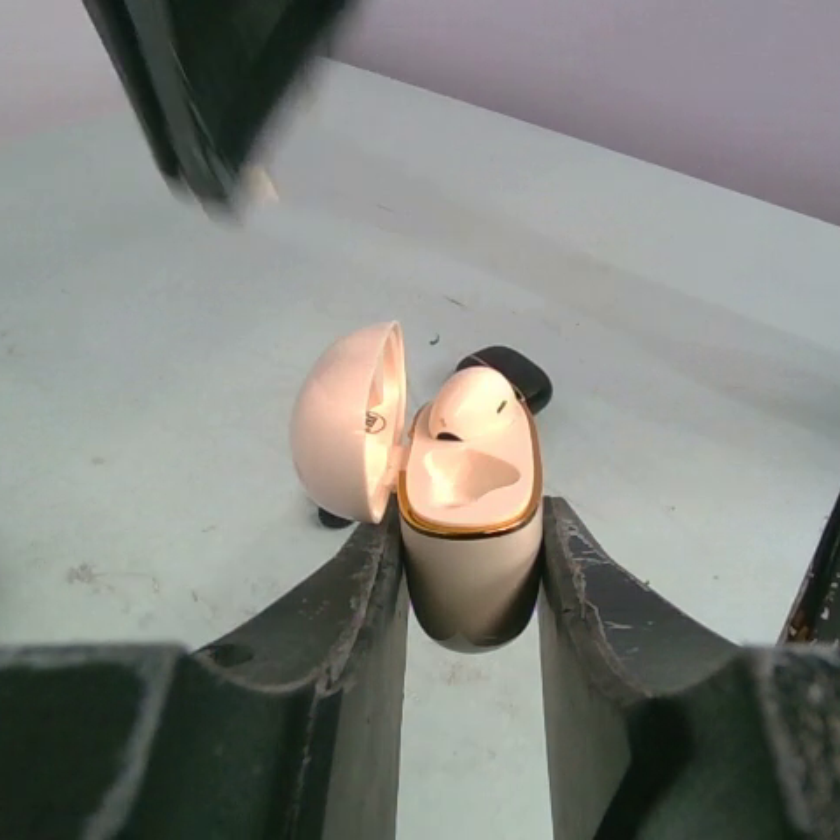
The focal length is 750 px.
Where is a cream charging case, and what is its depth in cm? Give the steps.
Pixel: (464, 485)
Endpoints: (329, 348), (536, 589)
Span in the image = √((536 − 329)² + (589 − 348)²) = 318 px
Physical span ≈ 5.0 cm
Depth = focal length × physical span / span in the image = 750 × 5.0 / 318 = 11.8 cm
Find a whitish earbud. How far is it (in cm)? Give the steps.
Pixel: (475, 401)
Endpoints: (473, 368), (473, 438)
Span in the image = 438 − 368 = 70 px
Physical span ≈ 1.1 cm
Depth = focal length × physical span / span in the image = 750 × 1.1 / 70 = 11.8 cm
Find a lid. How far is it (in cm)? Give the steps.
Pixel: (347, 429)
Endpoints: (348, 335), (348, 518)
Span in the image = 518 − 335 = 183 px
Physical span ≈ 2.9 cm
Depth = focal length × physical span / span in the image = 750 × 2.9 / 183 = 11.9 cm
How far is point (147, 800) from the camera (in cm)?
3.7
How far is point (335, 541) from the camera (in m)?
0.354
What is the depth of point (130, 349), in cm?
44.5
